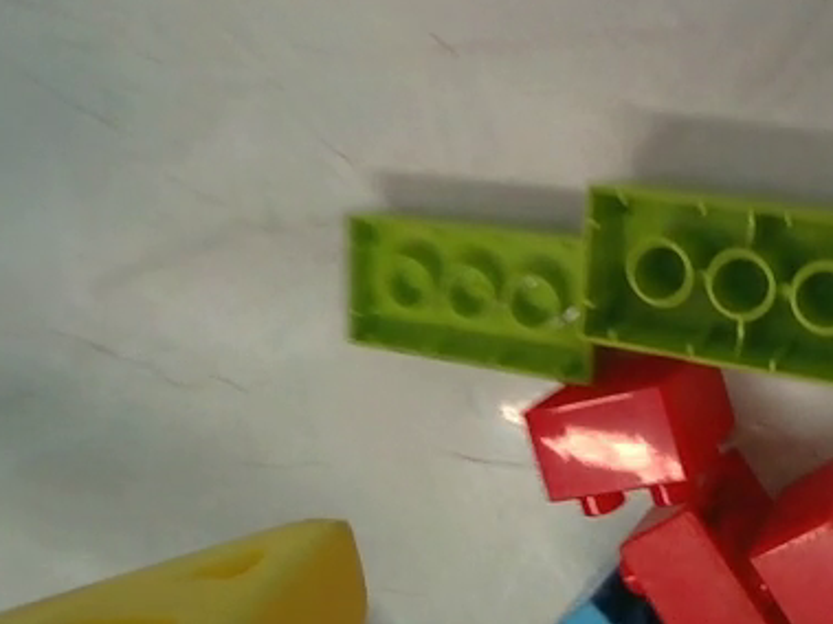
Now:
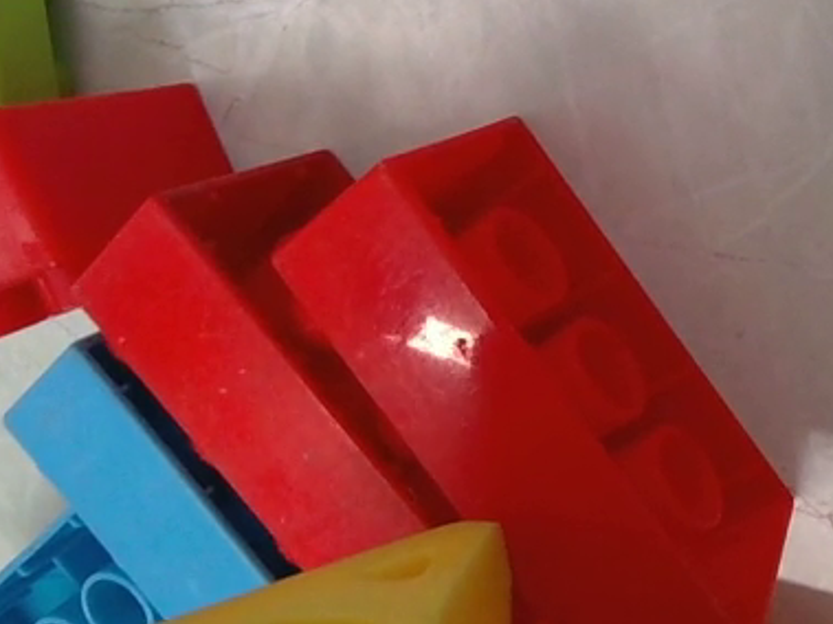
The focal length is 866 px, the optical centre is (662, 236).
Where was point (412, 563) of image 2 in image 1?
on the gripper
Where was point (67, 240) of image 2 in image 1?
[687, 457]
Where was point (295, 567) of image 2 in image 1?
on the gripper
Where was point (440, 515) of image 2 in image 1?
on the gripper
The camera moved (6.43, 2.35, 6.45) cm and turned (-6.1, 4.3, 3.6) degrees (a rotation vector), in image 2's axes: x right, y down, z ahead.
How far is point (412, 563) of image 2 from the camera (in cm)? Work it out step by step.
Same point in image 1: it moves with the camera, so can't triangulate
Depth ≈ 7.9 cm
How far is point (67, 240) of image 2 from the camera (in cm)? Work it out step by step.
Same point in image 1: (687, 457)
Lens distortion: small
Without the rotation = (687, 457) rotated by (6.1, -4.3, -3.6) degrees = (633, 361)
Parallax in x = 633 − 67 = 566 px
Pixels from centre = 633 − 662 = -29 px
Depth = (focal length × move right − pixels from centre × move ahead) ÷ parallax = (866 × 6.43 − (-29) × 6.45) ÷ 566 = (5568.38 − (-187.05)) ÷ 566 = 5755.43 ÷ 566 = 10.2 cm
